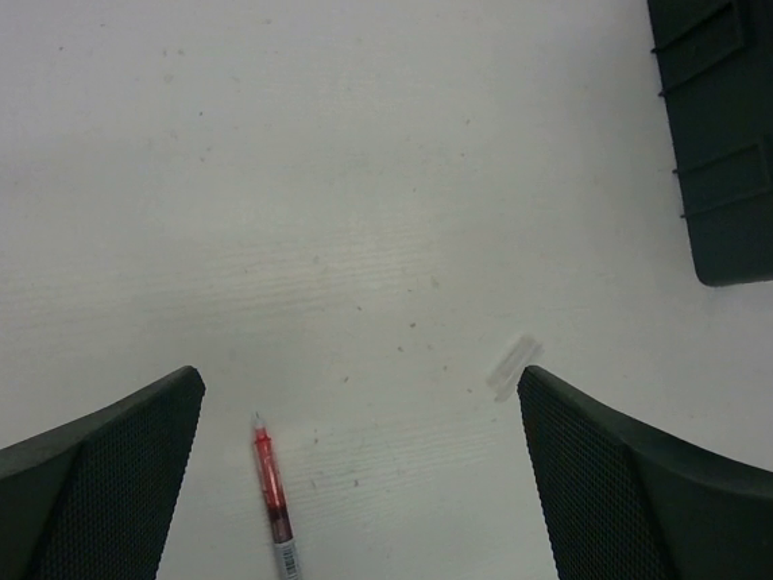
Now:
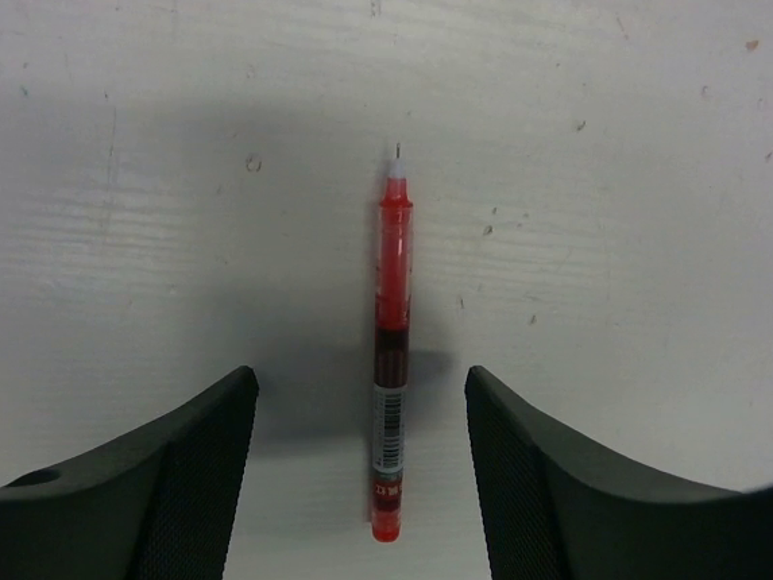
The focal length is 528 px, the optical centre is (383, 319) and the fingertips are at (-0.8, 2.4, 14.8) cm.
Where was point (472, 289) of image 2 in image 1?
[317, 474]
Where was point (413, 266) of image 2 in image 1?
[280, 470]
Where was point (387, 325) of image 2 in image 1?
[272, 506]
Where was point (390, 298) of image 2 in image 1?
[270, 490]
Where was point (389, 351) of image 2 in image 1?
[277, 520]
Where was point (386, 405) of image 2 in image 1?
[284, 554]
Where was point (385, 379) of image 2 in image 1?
[279, 538]
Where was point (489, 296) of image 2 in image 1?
[327, 475]
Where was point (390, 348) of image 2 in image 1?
[277, 518]
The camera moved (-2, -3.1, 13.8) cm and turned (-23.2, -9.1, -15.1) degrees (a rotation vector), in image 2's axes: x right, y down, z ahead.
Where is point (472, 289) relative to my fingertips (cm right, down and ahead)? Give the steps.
Same point in image 1: (317, 474)
Lens distortion: small
With the camera's turn undone = (317, 474) rotated by (23.2, 9.1, 15.1) degrees = (393, 247)
Disparity in x = 393 − 472 = -79 px
Pixels from centre = 393 − 383 = 10 px
Depth = (focal length × move right − pixels from centre × move ahead) ÷ disparity = (528 × (-2) − 10 × 13.8) ÷ (-79) = (-1056 − 138) ÷ (-79) = -1194 ÷ (-79) = 15.1 cm
Right of the camera = (x − centre x) × depth ÷ focal length = (472 − 383) × 15.1 ÷ 528 = 2.5 cm
Down from the camera = (y − centre y) × depth ÷ focal length = (289 − 319) × 15.1 ÷ 528 = -0.9 cm
Offset = (right, down, depth) − fingertips = (2.5, -0.9, 15.1) − (-0.8, 2.4, 14.8) = (3.3, -3.3, 0.3) cm
Between the fingers? no
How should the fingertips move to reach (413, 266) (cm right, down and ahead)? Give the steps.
Same point in image 1: (280, 470)
Lens distortion: small
With the camera's turn undone = (280, 470) rotated by (23.2, 9.1, 15.1) degrees = (360, 233)
Disparity in x = 360 − 413 = -53 px
Pixels from centre = 360 − 383 = -23 px
Depth = (focal length × move right − pixels from centre × move ahead) ÷ disparity = (528 × (-2) − (-23) × 13.8) ÷ (-53) = (-1056 − (-317.4)) ÷ (-53) = -738.6 ÷ (-53) = 13.9 cm
Right of the camera = (x − centre x) × depth ÷ focal length = (413 − 383) × 13.9 ÷ 528 = 0.8 cm
Down from the camera = (y − centre y) × depth ÷ focal length = (266 − 319) × 13.9 ÷ 528 = -1.4 cm
Offset = (right, down, depth) − fingertips = (0.8, -1.4, 13.9) − (-0.8, 2.4, 14.8) = (1.6, -3.8, -0.9) cm
Between the fingers? no
